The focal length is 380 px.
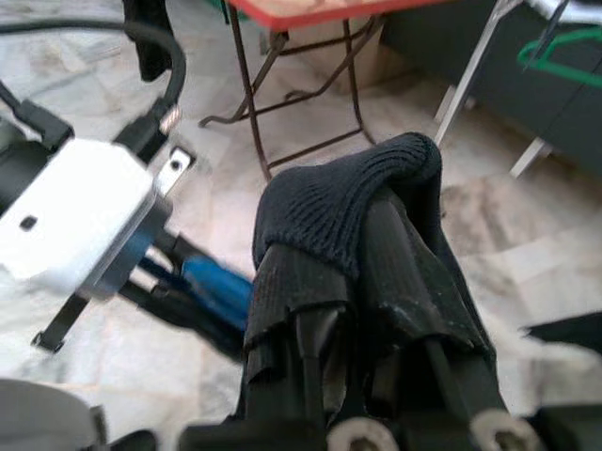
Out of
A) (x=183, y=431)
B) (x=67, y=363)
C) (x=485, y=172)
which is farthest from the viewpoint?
(x=485, y=172)

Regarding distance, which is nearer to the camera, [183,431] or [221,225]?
[183,431]

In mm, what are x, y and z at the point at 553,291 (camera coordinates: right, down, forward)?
(725, 204, 1099)

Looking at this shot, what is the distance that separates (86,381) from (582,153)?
4.781 feet

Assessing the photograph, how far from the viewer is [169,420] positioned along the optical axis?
793 mm

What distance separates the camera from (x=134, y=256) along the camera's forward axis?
5.50 inches

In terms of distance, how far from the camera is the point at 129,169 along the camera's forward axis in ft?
0.406

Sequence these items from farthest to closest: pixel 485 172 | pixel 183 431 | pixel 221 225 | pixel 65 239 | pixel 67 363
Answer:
pixel 485 172
pixel 221 225
pixel 67 363
pixel 65 239
pixel 183 431

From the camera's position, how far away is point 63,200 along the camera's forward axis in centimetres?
11.7

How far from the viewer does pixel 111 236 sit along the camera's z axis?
0.382 feet

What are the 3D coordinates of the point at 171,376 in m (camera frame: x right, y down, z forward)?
(-0.294, 0.346, 0.846)

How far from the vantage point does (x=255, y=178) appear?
1.248 m

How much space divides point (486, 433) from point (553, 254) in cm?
135.6

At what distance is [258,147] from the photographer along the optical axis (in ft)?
3.660

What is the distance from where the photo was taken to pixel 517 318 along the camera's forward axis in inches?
40.46

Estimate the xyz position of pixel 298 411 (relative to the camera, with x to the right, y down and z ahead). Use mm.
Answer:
(-1, 37, 74)

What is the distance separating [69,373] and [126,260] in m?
0.879

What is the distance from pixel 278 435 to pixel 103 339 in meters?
0.961

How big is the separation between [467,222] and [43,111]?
1255 millimetres

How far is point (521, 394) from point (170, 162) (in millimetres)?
1024

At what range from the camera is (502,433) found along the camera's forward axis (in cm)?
6.9

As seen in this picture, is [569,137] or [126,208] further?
[569,137]

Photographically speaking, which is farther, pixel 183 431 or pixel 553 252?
pixel 553 252
